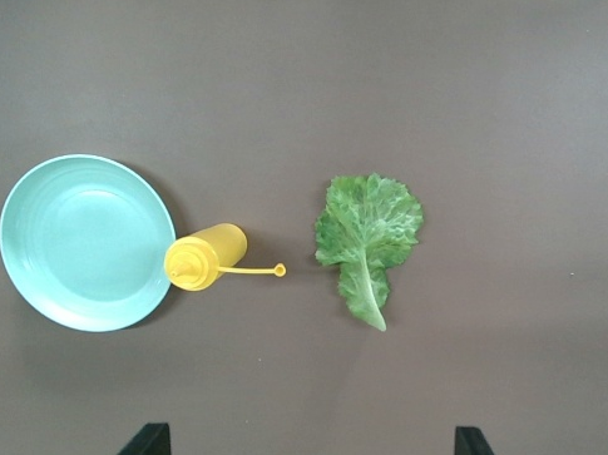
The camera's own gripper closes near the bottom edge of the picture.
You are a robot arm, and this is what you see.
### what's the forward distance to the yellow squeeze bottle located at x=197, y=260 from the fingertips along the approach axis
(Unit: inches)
9.9

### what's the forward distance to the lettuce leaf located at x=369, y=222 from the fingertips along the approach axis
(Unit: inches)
15.0

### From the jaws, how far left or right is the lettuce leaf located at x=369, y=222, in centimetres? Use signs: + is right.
+3.6

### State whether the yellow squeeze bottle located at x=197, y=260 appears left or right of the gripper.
left

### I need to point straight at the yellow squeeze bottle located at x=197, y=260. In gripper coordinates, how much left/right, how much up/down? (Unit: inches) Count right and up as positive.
[-4.5, +1.3]

